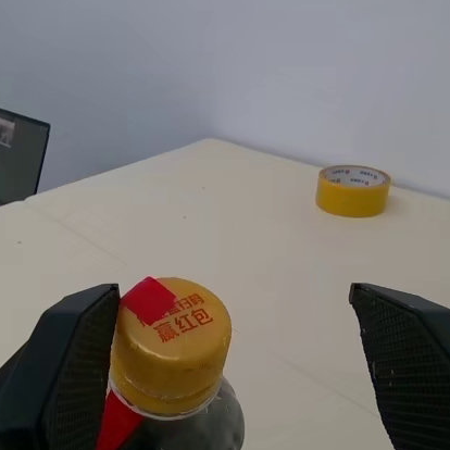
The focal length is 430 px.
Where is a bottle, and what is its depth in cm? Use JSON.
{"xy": [173, 405], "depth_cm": 10.2}
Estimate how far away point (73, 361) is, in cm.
7.0
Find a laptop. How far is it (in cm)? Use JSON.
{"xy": [7, 145], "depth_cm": 91.1}
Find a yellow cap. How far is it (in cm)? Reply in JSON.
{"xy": [166, 365], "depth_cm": 9.5}
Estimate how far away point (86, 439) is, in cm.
7.4
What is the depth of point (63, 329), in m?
0.073
